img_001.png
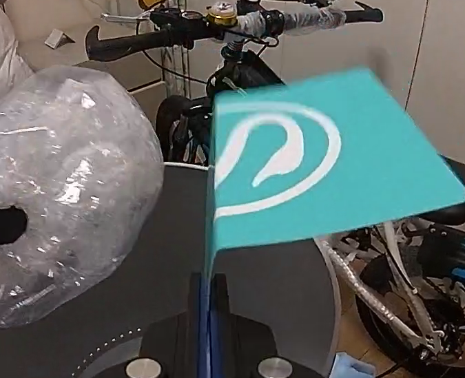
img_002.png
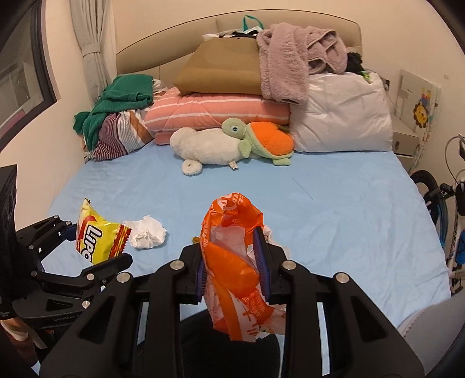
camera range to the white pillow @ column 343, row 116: 482 millimetres
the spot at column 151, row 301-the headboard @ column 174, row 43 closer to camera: the spot at column 151, row 301
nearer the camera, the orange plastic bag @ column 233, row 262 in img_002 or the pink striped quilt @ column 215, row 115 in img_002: the orange plastic bag
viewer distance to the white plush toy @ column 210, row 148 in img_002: 560 millimetres
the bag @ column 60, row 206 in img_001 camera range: 167 millimetres
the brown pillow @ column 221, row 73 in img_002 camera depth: 547 millimetres
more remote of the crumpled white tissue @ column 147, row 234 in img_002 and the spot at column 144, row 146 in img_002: the spot at column 144, row 146 in img_002
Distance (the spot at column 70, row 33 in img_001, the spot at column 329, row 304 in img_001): 1444 millimetres
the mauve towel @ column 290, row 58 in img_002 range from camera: 442 millimetres
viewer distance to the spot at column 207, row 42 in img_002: 633 millimetres
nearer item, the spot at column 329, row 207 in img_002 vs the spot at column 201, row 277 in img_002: the spot at column 201, row 277 in img_002
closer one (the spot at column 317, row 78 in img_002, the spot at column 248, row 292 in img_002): the spot at column 248, row 292 in img_002
